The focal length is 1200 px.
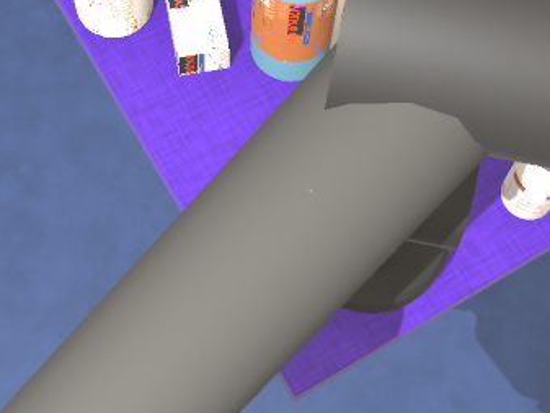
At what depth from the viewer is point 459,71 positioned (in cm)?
47.2

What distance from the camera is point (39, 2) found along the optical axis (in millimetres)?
2083

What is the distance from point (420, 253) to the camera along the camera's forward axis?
1049 millimetres

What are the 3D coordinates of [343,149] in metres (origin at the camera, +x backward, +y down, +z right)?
(-0.493, -0.023, 0.028)

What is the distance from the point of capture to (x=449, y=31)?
0.466 metres

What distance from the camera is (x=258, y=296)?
508 mm

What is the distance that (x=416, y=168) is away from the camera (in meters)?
0.495

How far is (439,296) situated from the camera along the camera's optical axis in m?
1.073

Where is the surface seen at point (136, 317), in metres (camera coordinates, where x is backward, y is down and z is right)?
(-0.523, 0.048, -0.060)

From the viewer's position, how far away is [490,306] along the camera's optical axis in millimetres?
1932

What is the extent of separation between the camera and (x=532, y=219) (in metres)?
1.100
